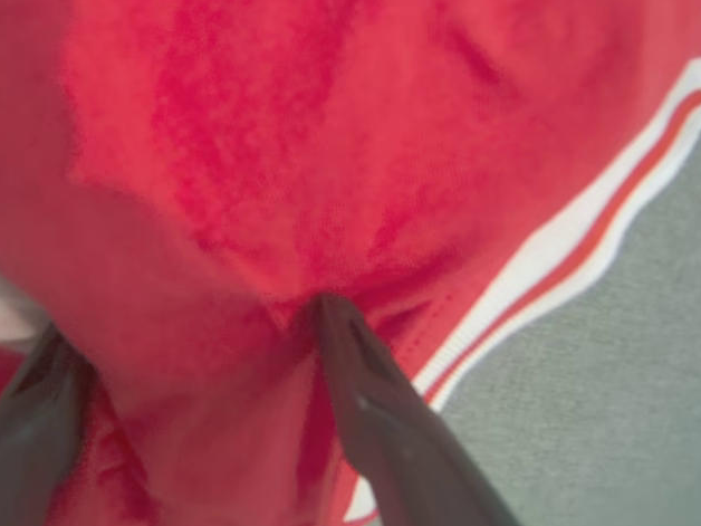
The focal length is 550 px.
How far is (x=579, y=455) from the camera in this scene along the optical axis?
0.732 feet

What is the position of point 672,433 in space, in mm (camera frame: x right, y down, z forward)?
(136, 74, 267)

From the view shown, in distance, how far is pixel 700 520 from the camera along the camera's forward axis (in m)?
0.327

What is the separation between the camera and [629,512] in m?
0.268

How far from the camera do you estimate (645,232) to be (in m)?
0.203

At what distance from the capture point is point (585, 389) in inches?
8.33

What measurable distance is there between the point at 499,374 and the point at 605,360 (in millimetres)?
57

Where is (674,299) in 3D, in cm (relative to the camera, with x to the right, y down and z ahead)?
(11.8, 1.4, 23.3)

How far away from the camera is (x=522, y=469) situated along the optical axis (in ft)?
0.661

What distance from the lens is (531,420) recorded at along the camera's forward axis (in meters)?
0.196

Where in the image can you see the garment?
(289, 13)

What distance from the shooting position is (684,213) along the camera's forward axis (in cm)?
21.5
